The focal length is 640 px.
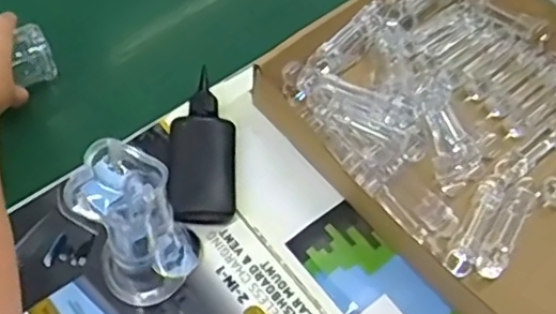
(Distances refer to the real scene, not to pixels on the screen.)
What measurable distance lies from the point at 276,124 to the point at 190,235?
0.125m

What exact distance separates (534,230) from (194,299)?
27.7cm

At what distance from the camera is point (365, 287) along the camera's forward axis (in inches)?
19.99

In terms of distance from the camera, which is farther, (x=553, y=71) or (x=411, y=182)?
(x=553, y=71)

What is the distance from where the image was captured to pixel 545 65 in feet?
1.996

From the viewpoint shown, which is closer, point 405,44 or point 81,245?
point 81,245

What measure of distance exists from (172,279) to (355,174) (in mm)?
164

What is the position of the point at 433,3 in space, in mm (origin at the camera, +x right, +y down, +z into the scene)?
(158, -156, 653)

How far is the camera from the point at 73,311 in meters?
0.477

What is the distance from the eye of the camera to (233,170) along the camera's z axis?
1.768 ft

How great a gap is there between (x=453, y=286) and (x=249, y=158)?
193mm

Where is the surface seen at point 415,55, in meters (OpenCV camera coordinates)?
(0.130, -0.097, 0.610)

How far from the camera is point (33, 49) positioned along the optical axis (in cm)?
54.3

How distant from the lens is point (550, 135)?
0.587 m

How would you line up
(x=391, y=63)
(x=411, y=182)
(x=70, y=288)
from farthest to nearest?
1. (x=391, y=63)
2. (x=411, y=182)
3. (x=70, y=288)

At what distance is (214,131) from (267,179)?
61 millimetres

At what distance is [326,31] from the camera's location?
1.956ft

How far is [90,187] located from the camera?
415mm

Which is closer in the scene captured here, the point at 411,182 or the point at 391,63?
the point at 411,182

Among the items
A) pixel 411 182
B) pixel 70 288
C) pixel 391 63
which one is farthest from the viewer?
pixel 391 63

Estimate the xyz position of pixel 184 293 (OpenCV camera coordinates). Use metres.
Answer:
(-0.072, 0.103, 0.495)

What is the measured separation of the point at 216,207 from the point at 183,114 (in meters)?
0.095

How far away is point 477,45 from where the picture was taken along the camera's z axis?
0.627 m
